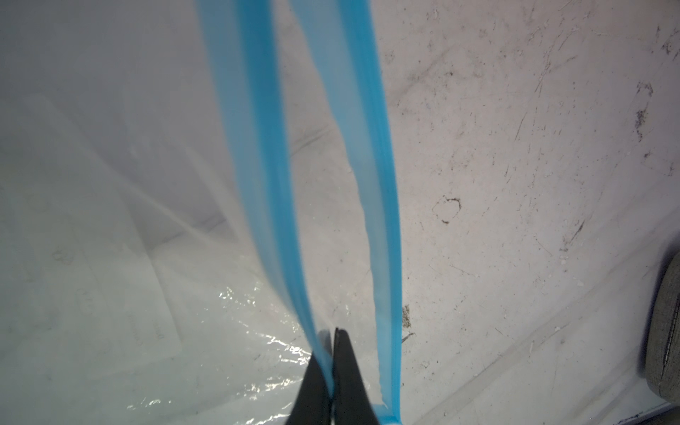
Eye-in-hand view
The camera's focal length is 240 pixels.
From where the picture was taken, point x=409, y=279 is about 7.2in away.
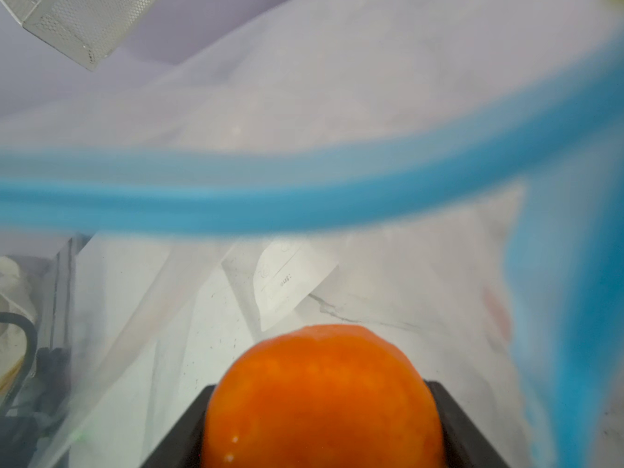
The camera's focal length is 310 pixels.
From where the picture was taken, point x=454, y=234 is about 7.3in away.
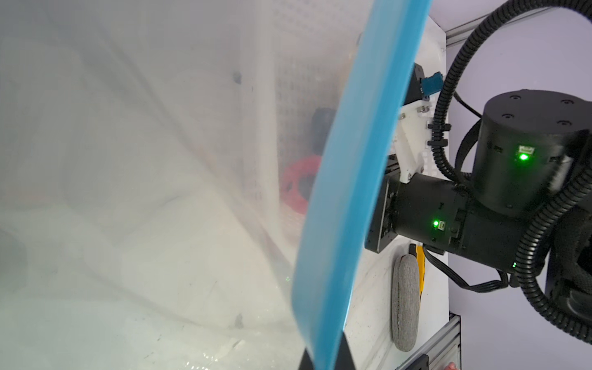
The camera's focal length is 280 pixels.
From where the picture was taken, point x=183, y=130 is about 11.0in away.
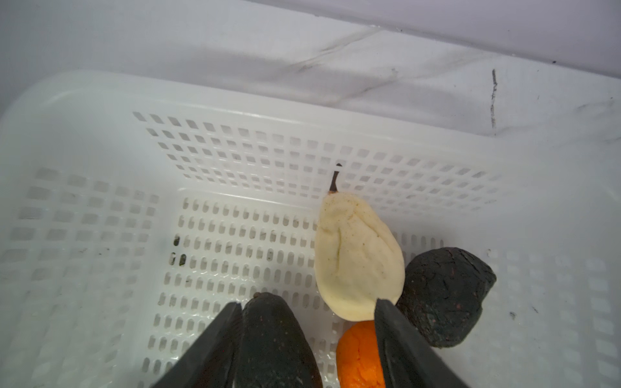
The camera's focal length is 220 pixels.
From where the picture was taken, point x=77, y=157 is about 5.3in away.
